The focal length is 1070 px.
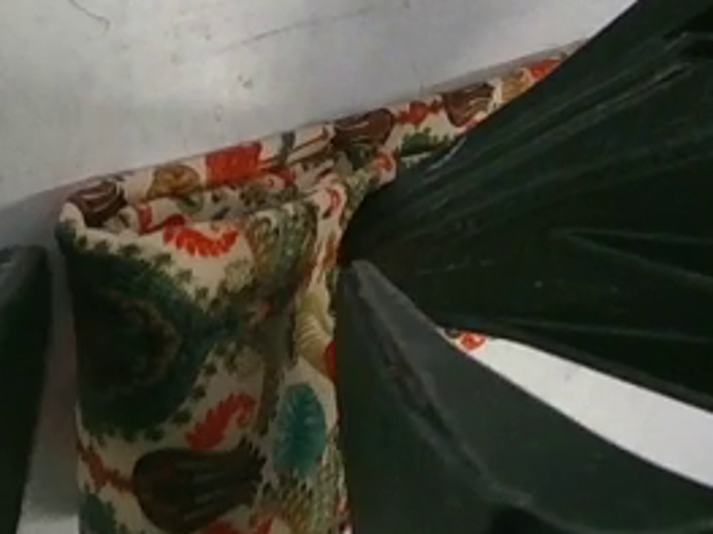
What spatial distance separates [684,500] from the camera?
7.3 cm

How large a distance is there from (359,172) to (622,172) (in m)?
0.048

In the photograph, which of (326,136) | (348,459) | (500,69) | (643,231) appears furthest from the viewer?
(500,69)

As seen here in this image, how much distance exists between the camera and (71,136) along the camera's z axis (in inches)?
5.95

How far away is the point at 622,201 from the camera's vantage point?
0.514ft

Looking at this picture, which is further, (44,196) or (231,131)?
(231,131)

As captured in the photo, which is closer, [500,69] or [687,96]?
[687,96]

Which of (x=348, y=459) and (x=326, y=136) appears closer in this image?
(x=348, y=459)

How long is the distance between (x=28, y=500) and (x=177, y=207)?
0.050 m

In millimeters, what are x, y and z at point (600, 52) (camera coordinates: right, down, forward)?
(36, -32, 163)

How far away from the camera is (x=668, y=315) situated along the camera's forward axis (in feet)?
0.556

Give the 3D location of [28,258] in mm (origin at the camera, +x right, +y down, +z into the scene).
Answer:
(-44, -1, 139)

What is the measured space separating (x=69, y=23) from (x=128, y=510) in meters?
0.068

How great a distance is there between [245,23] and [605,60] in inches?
2.29

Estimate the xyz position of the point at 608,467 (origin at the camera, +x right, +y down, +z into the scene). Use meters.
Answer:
(0.018, 0.014, 0.082)

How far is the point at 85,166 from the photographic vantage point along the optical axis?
154 mm

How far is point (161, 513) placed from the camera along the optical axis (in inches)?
5.72

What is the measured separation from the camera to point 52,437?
16.1cm

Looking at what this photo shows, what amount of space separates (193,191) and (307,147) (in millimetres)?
30

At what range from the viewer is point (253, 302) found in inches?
5.58

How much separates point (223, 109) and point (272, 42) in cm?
1.6

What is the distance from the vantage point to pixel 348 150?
19.5 cm

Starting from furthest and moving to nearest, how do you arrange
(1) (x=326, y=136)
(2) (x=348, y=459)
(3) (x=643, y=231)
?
(1) (x=326, y=136) → (3) (x=643, y=231) → (2) (x=348, y=459)
